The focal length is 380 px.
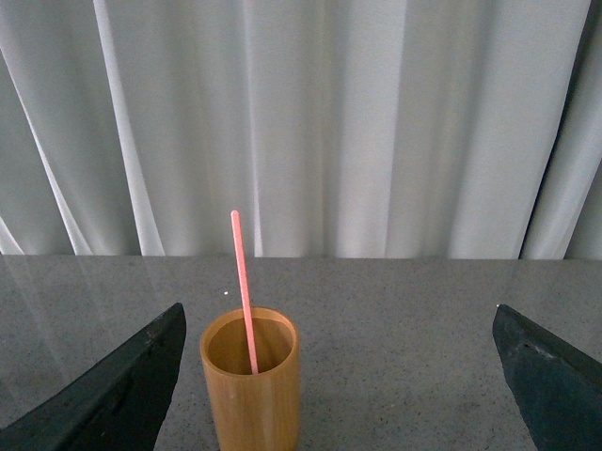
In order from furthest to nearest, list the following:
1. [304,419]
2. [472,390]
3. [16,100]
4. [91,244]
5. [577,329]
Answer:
[91,244], [16,100], [577,329], [472,390], [304,419]

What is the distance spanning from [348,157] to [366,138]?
4.0 cm

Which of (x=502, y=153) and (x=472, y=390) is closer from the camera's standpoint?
(x=472, y=390)

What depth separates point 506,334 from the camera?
9.4 cm

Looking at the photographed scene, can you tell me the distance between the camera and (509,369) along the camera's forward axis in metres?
0.09

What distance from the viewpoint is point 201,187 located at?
610mm

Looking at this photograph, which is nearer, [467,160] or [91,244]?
[467,160]

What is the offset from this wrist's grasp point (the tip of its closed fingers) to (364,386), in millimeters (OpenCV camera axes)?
(62, 153, 316)

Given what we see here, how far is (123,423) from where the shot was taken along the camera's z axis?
0.07 m

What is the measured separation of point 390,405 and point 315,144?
363mm

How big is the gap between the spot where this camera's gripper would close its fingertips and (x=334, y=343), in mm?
394

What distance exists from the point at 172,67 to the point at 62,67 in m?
0.16

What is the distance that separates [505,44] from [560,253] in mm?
364

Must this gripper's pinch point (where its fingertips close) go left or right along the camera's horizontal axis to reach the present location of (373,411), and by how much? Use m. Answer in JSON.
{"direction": "right", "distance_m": 0.068}

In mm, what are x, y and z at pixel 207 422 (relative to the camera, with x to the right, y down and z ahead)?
(-96, 197, 381)

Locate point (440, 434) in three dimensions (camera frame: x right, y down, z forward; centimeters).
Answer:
(13.8, 20.3, 36.8)

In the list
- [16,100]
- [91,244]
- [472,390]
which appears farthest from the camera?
[91,244]

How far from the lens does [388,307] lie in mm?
531

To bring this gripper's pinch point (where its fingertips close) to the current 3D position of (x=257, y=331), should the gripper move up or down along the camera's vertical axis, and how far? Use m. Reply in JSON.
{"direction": "down", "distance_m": 0.070}

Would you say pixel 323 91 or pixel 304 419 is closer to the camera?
pixel 304 419

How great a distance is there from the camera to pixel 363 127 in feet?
1.75

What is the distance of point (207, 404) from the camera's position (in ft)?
1.30

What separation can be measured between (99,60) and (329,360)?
1.694 ft

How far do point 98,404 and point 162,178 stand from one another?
0.55 m

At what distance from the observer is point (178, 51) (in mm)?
502

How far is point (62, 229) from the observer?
0.65 metres

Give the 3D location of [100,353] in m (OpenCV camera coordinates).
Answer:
(-0.252, 0.155, 0.464)
